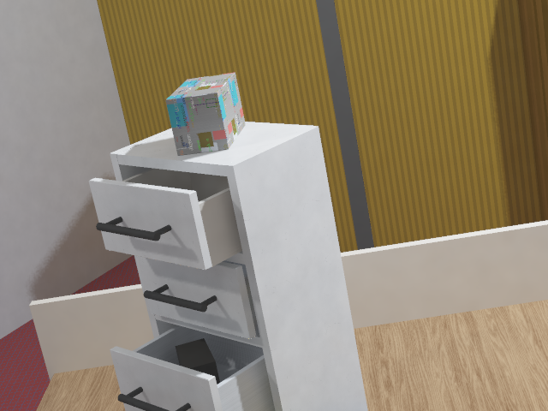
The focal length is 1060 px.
Find the distance between the box near 205,114 and the surface at 244,402. (in m) A rough figure will do.
~0.4 m
Work out how far the surface at 378,247 is from the camera's viewpoint. (in m) A rough figure will do.
~2.0 m
does the box near 205,114 sit further than 0.6 m away from the lens
Return a boolean.
true
